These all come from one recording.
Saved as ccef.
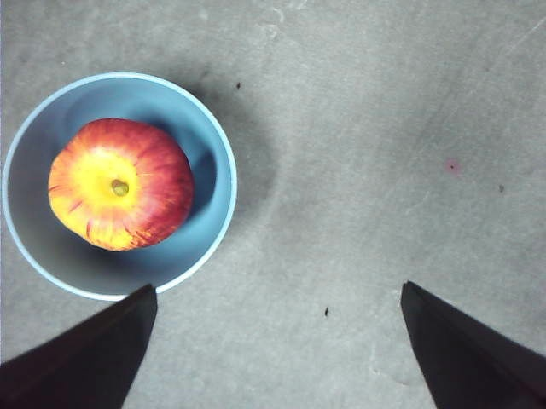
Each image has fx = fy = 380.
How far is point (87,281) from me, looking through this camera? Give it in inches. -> 8.1
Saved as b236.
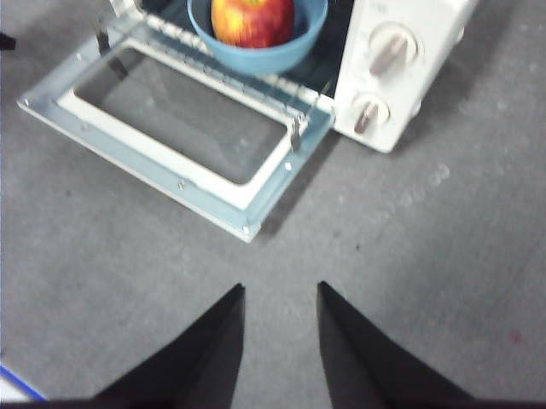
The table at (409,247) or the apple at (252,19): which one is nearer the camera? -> apple
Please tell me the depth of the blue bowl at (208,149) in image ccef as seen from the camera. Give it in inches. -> 9.1
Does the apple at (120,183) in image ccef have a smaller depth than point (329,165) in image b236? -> yes
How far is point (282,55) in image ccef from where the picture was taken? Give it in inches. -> 10.6
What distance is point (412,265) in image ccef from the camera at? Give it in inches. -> 10.3
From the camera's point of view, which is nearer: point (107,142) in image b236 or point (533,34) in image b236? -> point (107,142) in image b236
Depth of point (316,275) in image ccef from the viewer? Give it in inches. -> 10.2
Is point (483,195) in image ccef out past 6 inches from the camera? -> yes
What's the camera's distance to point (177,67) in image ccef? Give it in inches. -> 10.4
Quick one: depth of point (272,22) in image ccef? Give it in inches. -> 10.6
